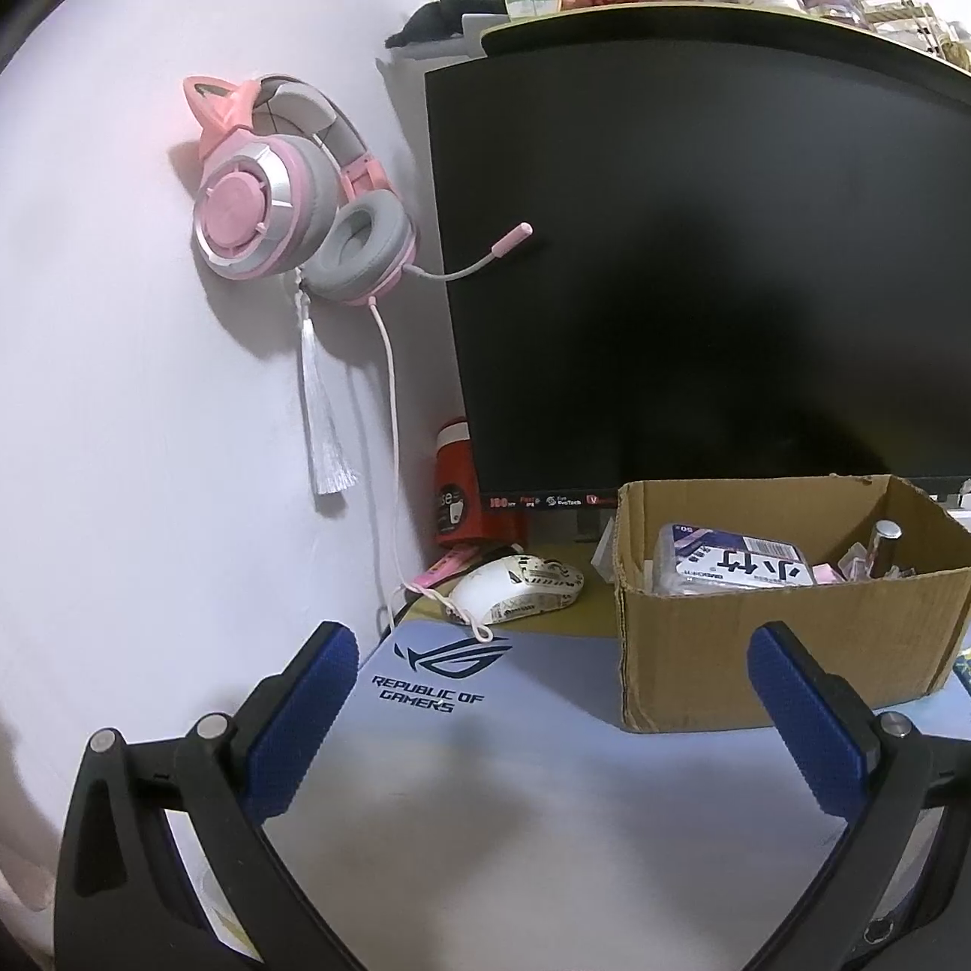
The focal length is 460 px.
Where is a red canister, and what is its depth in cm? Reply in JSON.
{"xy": [454, 488], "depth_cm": 48.6}
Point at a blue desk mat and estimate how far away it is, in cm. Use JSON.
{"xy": [484, 765], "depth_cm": 23.0}
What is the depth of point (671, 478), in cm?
33.7
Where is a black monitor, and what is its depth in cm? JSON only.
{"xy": [748, 285], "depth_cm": 26.9}
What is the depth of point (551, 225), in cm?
27.2
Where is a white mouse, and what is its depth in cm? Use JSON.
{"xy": [515, 590], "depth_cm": 36.7}
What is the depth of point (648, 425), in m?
0.32
